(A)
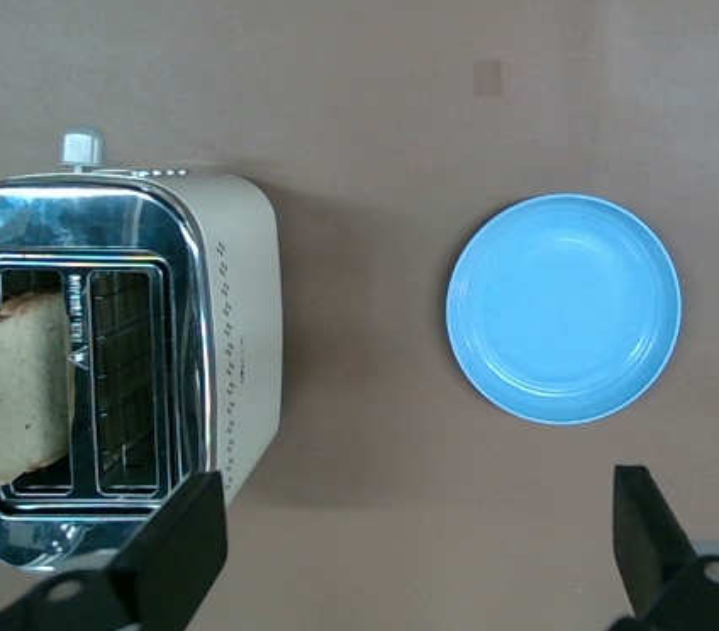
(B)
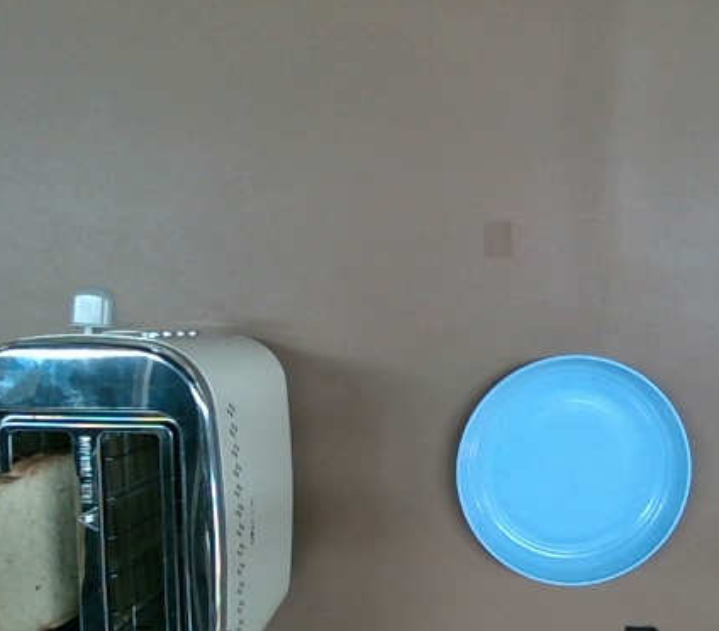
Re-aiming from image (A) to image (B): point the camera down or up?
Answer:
up
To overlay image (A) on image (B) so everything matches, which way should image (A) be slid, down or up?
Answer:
down
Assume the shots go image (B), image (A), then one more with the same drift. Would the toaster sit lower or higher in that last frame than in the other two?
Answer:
higher
